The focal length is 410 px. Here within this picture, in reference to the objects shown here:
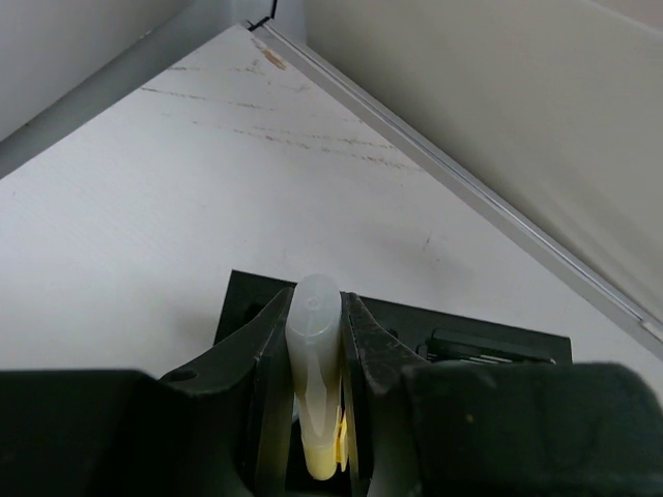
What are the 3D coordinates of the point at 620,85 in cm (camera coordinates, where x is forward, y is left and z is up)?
(28.3, -20.2, 11.9)

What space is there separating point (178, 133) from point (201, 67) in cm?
8.0

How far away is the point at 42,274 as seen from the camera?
0.298 m

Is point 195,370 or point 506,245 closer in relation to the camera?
point 195,370

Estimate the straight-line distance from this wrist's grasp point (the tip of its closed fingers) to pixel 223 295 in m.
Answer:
0.191

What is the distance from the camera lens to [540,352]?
0.708 feet

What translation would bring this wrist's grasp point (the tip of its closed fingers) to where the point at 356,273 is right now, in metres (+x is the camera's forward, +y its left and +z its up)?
(0.201, -0.025, -0.001)

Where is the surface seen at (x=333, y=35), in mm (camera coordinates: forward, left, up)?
(449, 2, 244)

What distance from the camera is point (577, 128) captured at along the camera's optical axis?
0.325 meters

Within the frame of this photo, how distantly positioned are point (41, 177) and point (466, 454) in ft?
1.281

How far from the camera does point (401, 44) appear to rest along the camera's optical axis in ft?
1.278

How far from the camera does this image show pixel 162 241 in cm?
32.5

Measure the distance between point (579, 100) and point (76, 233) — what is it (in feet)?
1.326

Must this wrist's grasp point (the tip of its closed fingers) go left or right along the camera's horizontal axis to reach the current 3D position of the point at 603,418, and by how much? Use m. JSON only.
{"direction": "right", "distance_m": 0.027}

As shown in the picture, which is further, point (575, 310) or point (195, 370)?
point (575, 310)

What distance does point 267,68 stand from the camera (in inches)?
16.12

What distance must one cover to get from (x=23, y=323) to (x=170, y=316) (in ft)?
0.323

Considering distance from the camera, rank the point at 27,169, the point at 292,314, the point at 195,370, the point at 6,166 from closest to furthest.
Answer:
the point at 195,370
the point at 292,314
the point at 27,169
the point at 6,166

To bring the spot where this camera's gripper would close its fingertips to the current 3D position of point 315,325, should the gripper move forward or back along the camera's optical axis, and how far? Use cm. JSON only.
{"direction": "back", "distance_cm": 3.5}

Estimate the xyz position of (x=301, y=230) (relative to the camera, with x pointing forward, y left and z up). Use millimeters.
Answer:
(354, 28, 21)

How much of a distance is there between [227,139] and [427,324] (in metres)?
0.260

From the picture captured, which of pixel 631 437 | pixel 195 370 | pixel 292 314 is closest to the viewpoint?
pixel 631 437

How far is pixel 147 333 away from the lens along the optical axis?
0.299m

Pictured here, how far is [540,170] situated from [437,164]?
9.6 centimetres

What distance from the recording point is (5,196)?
12.29 inches

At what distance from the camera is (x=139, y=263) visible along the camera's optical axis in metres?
0.316

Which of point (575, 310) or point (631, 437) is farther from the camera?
point (575, 310)
